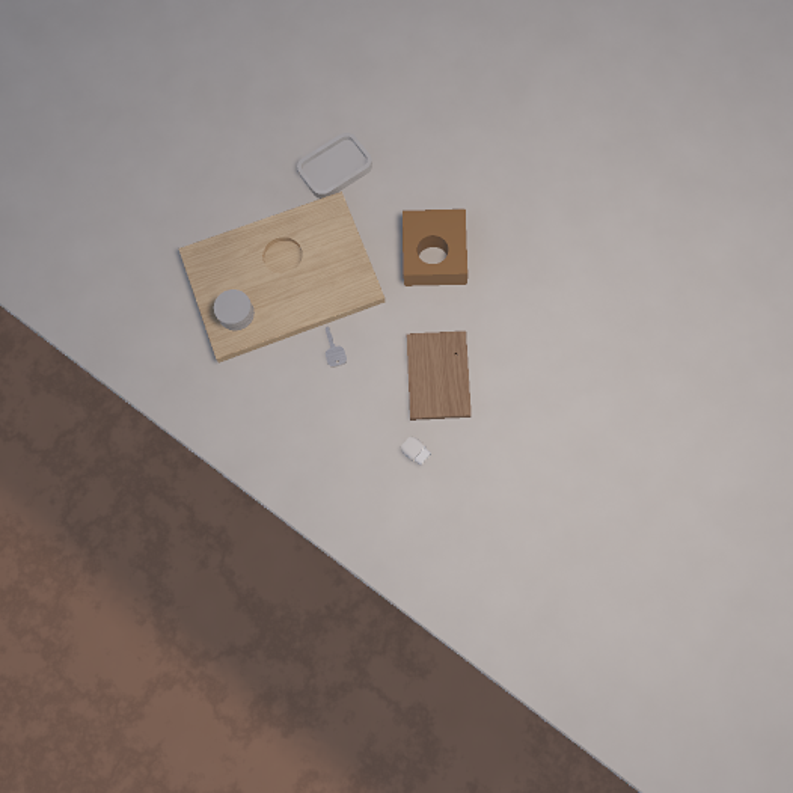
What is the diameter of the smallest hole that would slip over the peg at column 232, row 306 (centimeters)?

4.3 centimeters

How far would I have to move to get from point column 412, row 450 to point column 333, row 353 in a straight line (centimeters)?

15.1 centimeters

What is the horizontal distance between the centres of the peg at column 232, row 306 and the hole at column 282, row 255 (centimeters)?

9.1 centimeters

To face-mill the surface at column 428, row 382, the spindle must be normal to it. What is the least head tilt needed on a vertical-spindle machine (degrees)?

0°

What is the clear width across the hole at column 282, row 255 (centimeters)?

4.8 centimeters

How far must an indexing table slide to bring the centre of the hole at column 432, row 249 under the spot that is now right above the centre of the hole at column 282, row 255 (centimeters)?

18.1 centimeters

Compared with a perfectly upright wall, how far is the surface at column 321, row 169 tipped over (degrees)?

90°

